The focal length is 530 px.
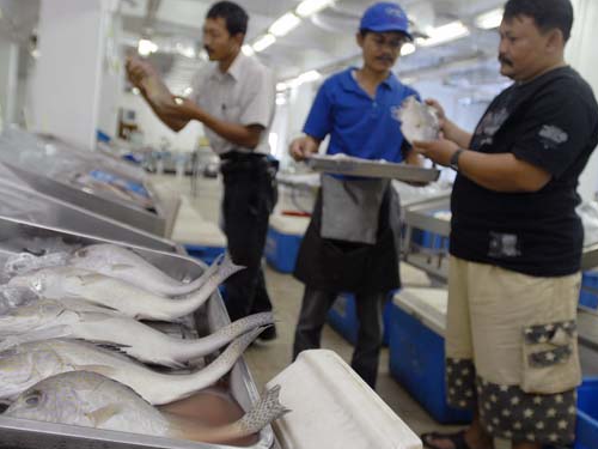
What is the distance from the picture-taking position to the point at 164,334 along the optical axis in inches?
33.5

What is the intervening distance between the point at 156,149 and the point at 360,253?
55.5 feet

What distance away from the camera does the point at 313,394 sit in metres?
0.74

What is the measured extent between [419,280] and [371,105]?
74.5 inches

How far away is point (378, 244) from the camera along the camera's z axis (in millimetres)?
2156

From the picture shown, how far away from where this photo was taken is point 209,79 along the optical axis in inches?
105

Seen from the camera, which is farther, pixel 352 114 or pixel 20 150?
pixel 20 150

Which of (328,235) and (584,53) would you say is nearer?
(328,235)

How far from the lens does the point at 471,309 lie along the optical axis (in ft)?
6.00

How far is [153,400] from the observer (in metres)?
0.69

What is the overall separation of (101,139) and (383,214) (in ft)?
15.3

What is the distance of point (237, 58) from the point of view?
260cm

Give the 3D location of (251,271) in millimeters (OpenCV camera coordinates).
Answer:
(-244, 240, 2732)

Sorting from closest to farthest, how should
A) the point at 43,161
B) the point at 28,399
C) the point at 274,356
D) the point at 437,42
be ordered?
1. the point at 28,399
2. the point at 43,161
3. the point at 274,356
4. the point at 437,42

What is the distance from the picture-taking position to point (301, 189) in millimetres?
6184

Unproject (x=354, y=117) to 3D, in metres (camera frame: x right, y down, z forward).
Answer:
(0.22, -0.43, 2.13)

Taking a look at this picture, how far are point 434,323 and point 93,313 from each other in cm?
189

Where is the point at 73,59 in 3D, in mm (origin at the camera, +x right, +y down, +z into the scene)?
(-1613, -1182, 3775)

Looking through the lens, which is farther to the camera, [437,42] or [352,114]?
[437,42]

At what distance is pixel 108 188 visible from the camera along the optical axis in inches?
88.4

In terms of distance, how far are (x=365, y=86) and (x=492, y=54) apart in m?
8.42

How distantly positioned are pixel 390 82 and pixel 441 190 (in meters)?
4.55

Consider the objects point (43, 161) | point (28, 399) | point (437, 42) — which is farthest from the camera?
point (437, 42)
